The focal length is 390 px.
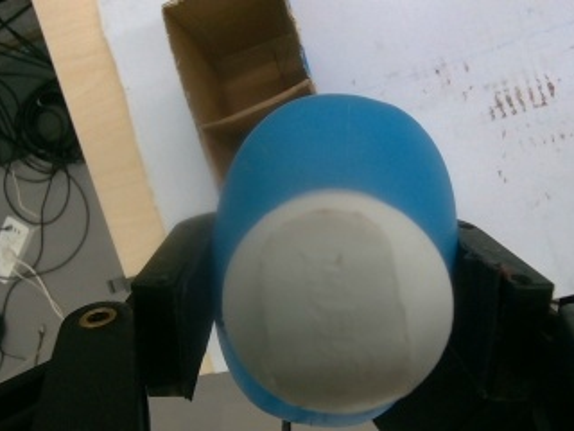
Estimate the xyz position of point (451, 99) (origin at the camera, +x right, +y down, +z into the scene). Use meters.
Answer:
(0.188, -0.133, 0.446)

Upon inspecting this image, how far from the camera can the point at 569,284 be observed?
1.507 feet

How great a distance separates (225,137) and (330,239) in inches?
12.18

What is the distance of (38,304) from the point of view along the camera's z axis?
51.55 inches

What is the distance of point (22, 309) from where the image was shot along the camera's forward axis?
132.1 centimetres

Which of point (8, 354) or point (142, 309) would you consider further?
point (8, 354)

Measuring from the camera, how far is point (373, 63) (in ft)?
1.48

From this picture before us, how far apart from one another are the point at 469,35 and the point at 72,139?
1.14 metres

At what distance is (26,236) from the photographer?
4.152 feet

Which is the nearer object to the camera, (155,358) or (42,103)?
(155,358)

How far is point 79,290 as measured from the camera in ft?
4.21

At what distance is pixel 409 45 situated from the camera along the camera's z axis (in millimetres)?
444

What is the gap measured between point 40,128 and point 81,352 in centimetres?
137.8

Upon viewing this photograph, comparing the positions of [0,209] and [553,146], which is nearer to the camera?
[553,146]

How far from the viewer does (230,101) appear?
469 millimetres

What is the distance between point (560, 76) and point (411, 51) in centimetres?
16.5

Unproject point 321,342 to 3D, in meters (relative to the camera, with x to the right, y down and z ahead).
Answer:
(0.005, 0.020, 0.060)

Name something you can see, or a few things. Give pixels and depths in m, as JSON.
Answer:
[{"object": "box", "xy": [239, 76], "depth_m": 0.464}]
